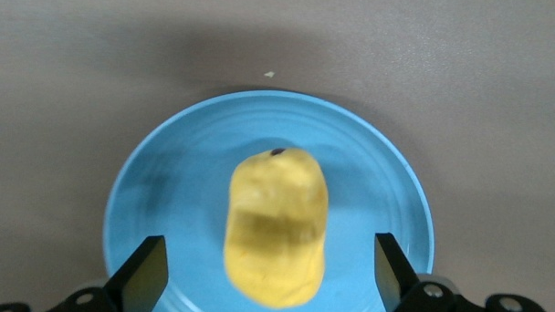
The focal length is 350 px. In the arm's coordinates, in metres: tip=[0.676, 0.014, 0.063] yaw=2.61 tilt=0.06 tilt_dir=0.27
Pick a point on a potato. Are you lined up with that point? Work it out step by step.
Potato: pixel (277, 226)
Going straight down, the gripper lands at: (276, 216)
Offset right in the image ~ 0.000 m
Offset up in the image ~ -0.006 m
Image right, in the arm's axes = (cos(yaw), sin(yaw)) = (cos(2.61), sin(2.61)) = (-0.862, 0.507)
Image up, in the arm's axes = (-sin(yaw), cos(yaw)) = (-0.507, -0.862)
Move = offset right * image right + offset up * image up = 0.000 * (-0.862, 0.507) + (-0.006) * (-0.507, -0.862) = (0.003, 0.005) m
Goal = tip + move = (0.676, 0.014) + (0.003, 0.005) = (0.679, 0.019) m
Distance to move = sqrt(0.003**2 + 0.005**2) = 0.006 m
Lined up (within 0.02 m)? 0.006 < 0.02, so yes
